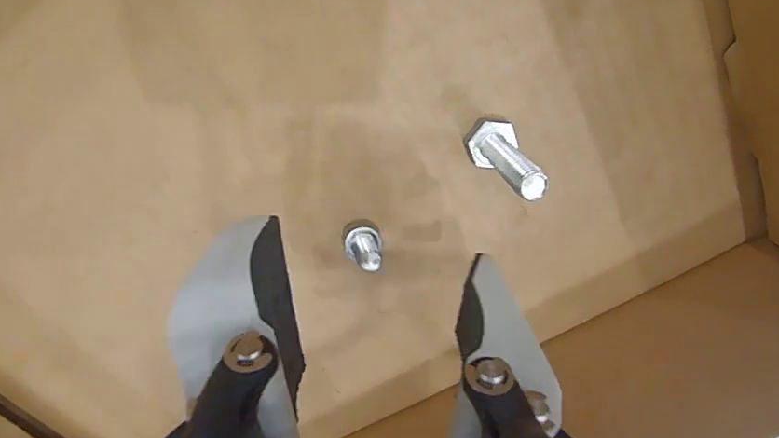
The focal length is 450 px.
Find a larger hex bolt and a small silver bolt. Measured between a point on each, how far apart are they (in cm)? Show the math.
Larger hex bolt: pixel (504, 160), depth ≈ 11.5 cm
Small silver bolt: pixel (362, 246), depth ≈ 14.2 cm
Difference in the image plane ≈ 4.2 cm
Depth difference = 14.2 − 11.5 = 2.7 cm
Total distance = √(difference in the image plane² + depth difference²) = √(4.2² + 2.7²) = 5.0 cm
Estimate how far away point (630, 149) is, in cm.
13.7
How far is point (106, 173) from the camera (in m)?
0.136
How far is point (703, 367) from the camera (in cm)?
13.7
